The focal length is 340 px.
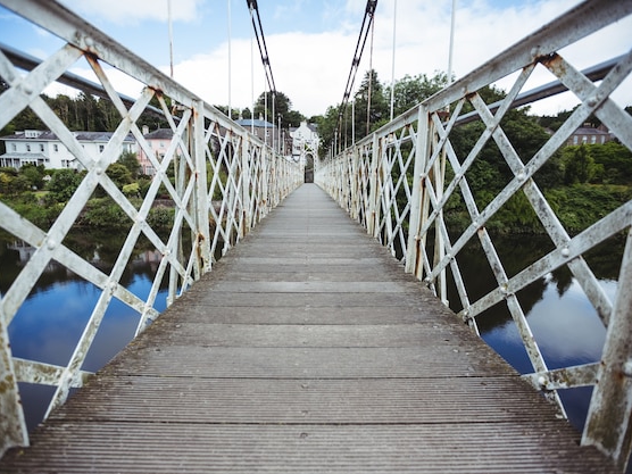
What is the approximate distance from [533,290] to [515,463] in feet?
54.6

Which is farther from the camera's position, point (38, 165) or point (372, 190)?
point (38, 165)

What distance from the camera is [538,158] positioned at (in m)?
1.20

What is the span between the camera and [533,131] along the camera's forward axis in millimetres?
19308

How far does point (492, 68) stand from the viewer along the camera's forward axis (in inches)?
59.8

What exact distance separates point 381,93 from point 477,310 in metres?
40.9

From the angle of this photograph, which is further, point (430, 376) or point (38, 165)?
point (38, 165)

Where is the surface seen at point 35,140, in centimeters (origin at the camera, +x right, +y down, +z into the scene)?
(-1805, -622, 2205)

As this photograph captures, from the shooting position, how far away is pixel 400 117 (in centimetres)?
291

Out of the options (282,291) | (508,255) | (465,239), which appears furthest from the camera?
(508,255)

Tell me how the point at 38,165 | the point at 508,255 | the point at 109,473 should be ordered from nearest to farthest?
1. the point at 109,473
2. the point at 508,255
3. the point at 38,165

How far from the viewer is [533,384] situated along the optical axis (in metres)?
1.19

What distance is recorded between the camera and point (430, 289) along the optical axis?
7.44 feet

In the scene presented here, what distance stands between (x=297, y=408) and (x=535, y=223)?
23.9m

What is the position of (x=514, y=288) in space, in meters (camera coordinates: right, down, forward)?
(0.77, 0.20, 1.34)

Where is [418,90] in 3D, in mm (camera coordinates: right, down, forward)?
(9293, -13246, 31050)

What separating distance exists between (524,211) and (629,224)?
2208cm

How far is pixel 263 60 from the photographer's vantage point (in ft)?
34.0

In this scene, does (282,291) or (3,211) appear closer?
(3,211)

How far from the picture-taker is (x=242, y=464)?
2.95 feet

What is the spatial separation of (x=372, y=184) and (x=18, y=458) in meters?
3.79

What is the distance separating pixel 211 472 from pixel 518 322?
120 centimetres

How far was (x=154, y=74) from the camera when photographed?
174 centimetres
